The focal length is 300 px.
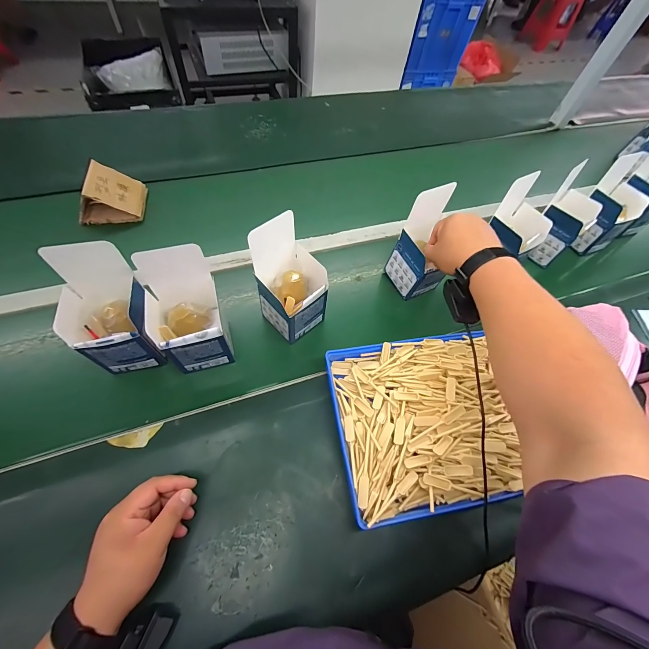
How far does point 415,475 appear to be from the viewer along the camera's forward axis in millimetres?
382

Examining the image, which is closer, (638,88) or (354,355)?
(354,355)

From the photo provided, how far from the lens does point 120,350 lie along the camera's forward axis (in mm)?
409

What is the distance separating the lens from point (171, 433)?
42.1 cm

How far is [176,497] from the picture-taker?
13.42 inches

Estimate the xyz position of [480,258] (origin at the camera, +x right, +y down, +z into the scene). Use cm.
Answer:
(19.2, -8.1, 36.5)

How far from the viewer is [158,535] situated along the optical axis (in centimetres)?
31.3

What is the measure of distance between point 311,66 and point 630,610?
7.948ft

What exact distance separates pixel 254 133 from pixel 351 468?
0.861 metres

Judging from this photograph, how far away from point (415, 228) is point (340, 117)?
24.00 inches

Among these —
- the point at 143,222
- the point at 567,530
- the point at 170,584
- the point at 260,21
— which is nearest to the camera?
the point at 567,530

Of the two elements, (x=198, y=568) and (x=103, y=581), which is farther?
(x=198, y=568)

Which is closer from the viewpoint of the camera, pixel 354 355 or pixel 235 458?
pixel 235 458

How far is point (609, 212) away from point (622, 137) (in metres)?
0.522

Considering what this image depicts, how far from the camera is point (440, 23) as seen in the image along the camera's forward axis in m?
1.792

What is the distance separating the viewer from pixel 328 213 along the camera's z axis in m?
0.848

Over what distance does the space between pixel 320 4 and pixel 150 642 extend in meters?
2.318

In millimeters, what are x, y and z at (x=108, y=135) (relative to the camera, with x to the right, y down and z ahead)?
(-589, -516, 813)

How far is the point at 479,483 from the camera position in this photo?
0.380 metres

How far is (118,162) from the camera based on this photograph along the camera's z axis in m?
0.854

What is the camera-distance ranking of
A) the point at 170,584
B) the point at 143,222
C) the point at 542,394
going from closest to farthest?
1. the point at 542,394
2. the point at 170,584
3. the point at 143,222

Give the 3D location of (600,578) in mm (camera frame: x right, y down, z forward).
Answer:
(155, 143, 167)

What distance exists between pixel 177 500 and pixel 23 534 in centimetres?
19.5
